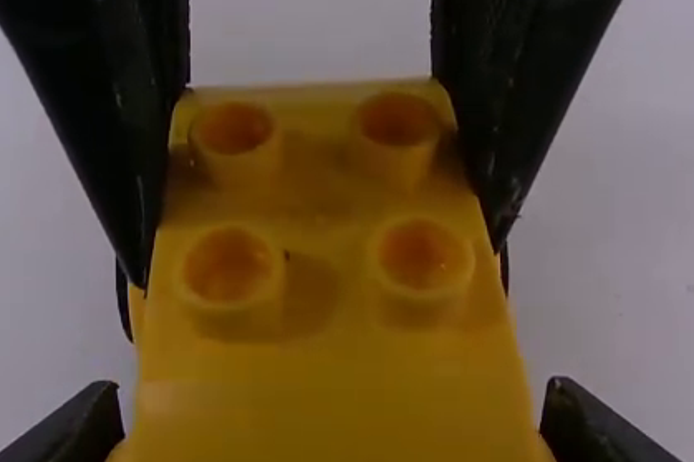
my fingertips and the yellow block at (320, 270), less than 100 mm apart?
yes
